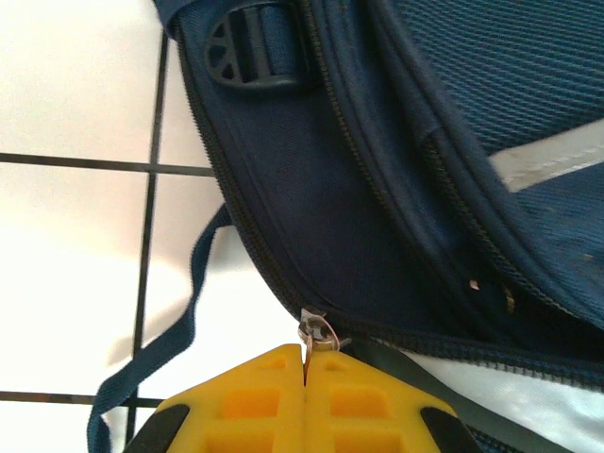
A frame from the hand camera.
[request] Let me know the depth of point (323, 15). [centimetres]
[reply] Maybe 11.7 cm.
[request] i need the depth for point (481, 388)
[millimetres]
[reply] Around 83 mm.
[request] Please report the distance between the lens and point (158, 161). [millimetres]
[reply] About 163 mm.
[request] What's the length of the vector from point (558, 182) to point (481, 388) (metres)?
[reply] That's roughly 0.068 m.
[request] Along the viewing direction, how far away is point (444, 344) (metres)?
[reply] Looks like 0.083 m.
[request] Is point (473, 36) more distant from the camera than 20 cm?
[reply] no
